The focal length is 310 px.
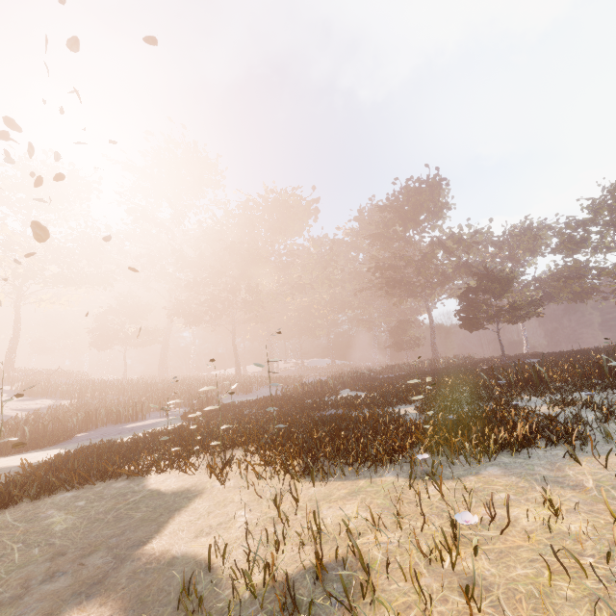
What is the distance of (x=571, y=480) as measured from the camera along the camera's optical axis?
3945 mm

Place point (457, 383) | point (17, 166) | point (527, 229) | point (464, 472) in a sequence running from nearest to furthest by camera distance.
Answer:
point (464, 472) → point (457, 383) → point (17, 166) → point (527, 229)

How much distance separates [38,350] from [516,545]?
71.3 metres

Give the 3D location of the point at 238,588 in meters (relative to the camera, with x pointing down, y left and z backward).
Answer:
(2.94, 0.73, -3.23)

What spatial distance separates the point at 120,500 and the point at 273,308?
5075cm

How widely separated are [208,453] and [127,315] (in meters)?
45.5

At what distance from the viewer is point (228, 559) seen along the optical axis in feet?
12.1

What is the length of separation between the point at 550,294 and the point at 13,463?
51927mm

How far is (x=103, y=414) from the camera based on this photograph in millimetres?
18750

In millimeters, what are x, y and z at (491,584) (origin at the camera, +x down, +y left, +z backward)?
(2351, -1558, -2617)

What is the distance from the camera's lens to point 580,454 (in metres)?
4.70

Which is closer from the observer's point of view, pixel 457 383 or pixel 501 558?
pixel 501 558

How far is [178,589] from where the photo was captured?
340 centimetres

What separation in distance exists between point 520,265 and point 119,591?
5608cm

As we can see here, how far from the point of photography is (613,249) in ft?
119

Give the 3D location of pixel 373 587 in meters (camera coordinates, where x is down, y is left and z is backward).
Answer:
(2.45, -0.58, -2.69)

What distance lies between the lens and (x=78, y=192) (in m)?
39.6

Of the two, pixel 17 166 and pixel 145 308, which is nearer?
pixel 17 166

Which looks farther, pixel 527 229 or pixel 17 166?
pixel 527 229

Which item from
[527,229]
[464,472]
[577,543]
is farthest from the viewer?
[527,229]

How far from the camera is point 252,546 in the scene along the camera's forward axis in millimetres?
3859

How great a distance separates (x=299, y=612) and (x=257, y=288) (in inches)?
1672

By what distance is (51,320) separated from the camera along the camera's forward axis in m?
57.3
